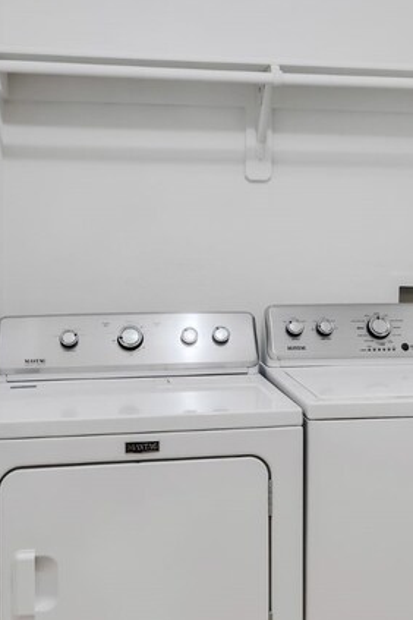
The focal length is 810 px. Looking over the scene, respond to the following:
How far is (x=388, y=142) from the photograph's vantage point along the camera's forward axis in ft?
8.31

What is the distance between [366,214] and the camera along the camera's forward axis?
2.54 m

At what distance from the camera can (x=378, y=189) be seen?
2538 mm

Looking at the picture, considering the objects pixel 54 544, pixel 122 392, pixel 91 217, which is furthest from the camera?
pixel 91 217

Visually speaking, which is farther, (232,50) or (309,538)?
(232,50)

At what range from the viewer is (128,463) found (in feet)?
5.54

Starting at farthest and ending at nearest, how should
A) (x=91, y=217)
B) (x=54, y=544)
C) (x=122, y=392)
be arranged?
1. (x=91, y=217)
2. (x=122, y=392)
3. (x=54, y=544)

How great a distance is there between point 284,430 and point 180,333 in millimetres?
600

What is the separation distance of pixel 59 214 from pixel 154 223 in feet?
0.92

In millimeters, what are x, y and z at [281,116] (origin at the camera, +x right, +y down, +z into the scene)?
(236, -600, 2482)

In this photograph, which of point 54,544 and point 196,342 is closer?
point 54,544

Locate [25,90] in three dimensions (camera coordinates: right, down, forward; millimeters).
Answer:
(-521, -639, 2381)

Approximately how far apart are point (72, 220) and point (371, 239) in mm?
929

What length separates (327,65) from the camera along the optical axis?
7.28 ft

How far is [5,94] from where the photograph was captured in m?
2.33

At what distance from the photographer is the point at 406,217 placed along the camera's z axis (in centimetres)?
255

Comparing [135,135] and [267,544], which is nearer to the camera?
[267,544]

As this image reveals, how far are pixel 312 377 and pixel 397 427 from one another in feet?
1.27

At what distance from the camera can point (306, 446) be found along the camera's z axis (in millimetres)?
1756

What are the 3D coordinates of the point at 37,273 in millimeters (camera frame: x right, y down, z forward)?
(-494, -110, 2430)

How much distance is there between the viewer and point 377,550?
5.76ft

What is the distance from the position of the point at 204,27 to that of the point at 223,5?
9cm

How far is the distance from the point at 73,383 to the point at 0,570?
58 cm
